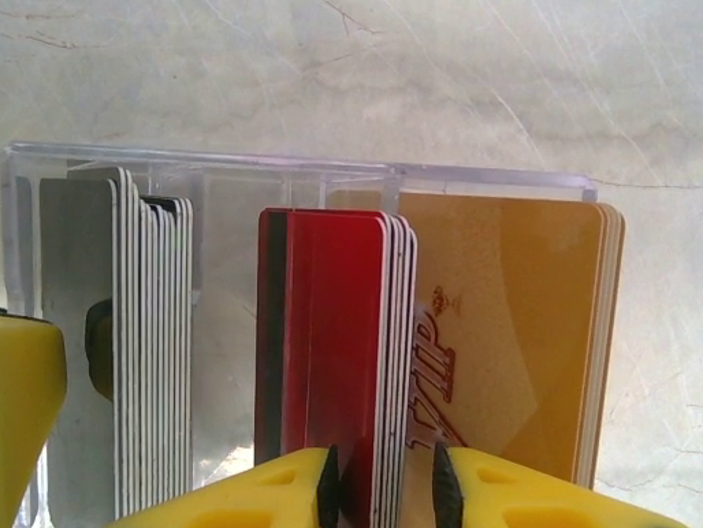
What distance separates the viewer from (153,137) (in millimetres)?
140

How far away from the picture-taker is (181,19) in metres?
0.137

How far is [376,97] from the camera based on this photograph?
0.145 metres

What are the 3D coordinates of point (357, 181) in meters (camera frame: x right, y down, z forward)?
(0.002, -0.022, 0.146)

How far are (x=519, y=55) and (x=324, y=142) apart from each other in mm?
60

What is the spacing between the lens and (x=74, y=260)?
3.87 inches

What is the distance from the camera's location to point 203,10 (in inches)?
5.41

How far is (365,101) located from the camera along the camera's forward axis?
0.144 metres

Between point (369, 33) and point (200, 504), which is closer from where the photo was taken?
point (200, 504)

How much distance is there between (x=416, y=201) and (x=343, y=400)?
3.7 centimetres

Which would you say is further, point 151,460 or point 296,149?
point 296,149

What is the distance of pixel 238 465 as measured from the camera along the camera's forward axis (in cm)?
15.2

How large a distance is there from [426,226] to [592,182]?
8.4cm

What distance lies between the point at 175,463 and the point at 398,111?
10.1 cm

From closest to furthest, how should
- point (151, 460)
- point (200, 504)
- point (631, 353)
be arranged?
point (200, 504), point (151, 460), point (631, 353)

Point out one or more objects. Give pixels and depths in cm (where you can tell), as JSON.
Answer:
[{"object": "clear box", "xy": [222, 170]}, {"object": "credit cards", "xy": [338, 341], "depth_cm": 8.9}]

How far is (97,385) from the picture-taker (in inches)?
3.81

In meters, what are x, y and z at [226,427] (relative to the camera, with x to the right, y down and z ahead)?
(-0.035, 0.046, 0.151)
